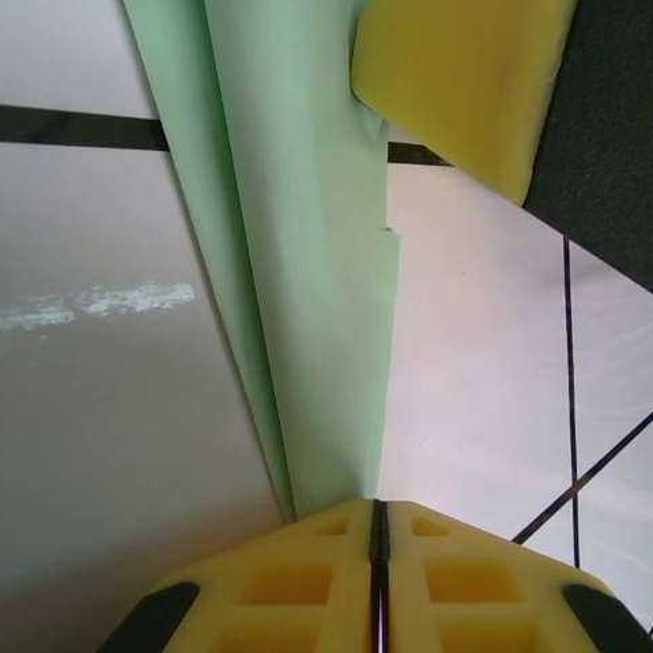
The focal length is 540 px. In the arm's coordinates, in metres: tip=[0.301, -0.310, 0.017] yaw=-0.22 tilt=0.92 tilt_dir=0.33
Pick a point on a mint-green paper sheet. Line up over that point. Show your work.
Mint-green paper sheet: pixel (310, 169)
Where the gripper would land: (348, 513)
Offset right in the image: about -0.012 m
Offset up in the image: about 0.060 m
Image right, in the arm's axes = (cos(yaw), sin(yaw)) = (cos(-0.22), sin(-0.22)) = (0.976, -0.218)
Image up, in the arm's axes = (-sin(yaw), cos(yaw)) = (0.218, 0.976)
Move = offset right * image right + offset up * image up = -0.012 * (0.976, -0.218) + 0.060 * (0.218, 0.976) = (0.001, 0.061) m
New position = tip + move = (0.301, -0.310) + (0.001, 0.061) = (0.302, -0.249) m
Length of the move = sqrt(0.001^2 + 0.061^2) = 0.061 m
Lined up already (within 0.02 m)? 0.061 >= 0.02, so no
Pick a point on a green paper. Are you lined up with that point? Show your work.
Green paper: pixel (172, 30)
Where the gripper would land: (348, 513)
Offset right in the image: about -0.034 m
Offset up in the image: about 0.074 m
Image right, in the arm's axes = (cos(yaw), sin(yaw)) = (cos(-0.22), sin(-0.22)) = (0.976, -0.218)
Image up, in the arm's axes = (-sin(yaw), cos(yaw)) = (0.218, 0.976)
Move = offset right * image right + offset up * image up = -0.034 * (0.976, -0.218) + 0.074 * (0.218, 0.976) = (-0.017, 0.080) m
New position = tip + move = (0.301, -0.310) + (-0.017, 0.080) = (0.284, -0.230) m
Length of the move = sqrt((-0.017)^2 + 0.080^2) = 0.082 m
Lined up (within 0.02 m)? 0.082 >= 0.02, so no
